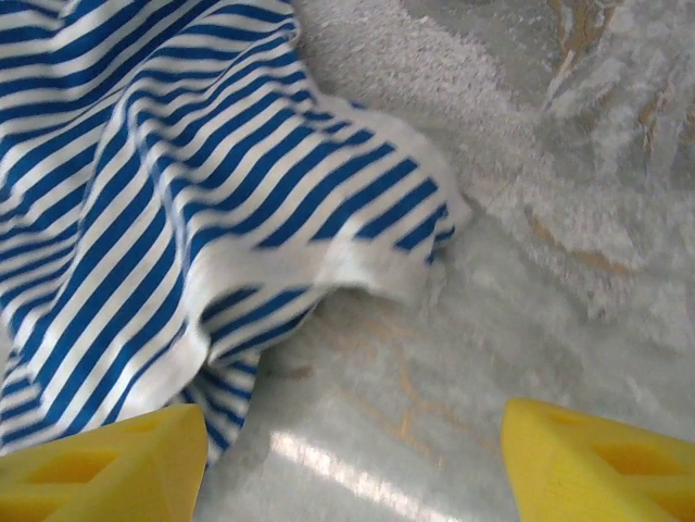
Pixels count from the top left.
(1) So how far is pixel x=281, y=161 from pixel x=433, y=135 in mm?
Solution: 66 mm
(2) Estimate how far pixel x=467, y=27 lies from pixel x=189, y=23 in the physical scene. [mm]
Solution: 110 mm
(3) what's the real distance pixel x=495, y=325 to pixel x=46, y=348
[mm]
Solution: 159 mm
